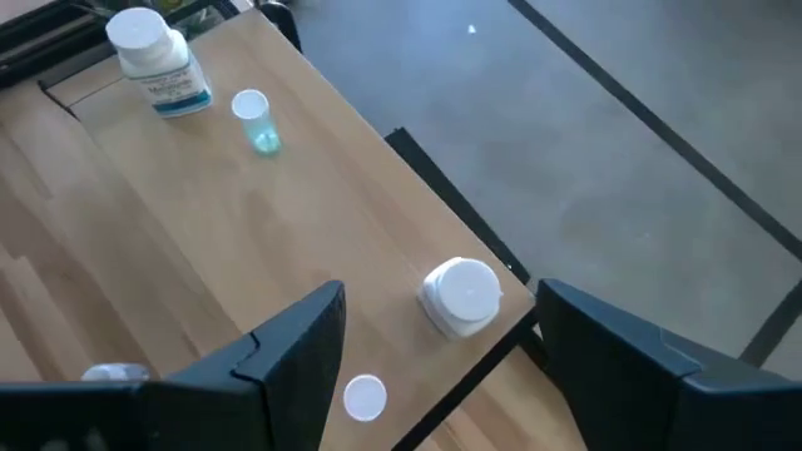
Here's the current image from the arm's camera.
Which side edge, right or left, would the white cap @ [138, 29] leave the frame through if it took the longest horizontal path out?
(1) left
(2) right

(2) right

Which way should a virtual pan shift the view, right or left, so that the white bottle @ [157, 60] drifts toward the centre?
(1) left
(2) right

(1) left

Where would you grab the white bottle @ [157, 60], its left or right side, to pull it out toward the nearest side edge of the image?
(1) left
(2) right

(1) left

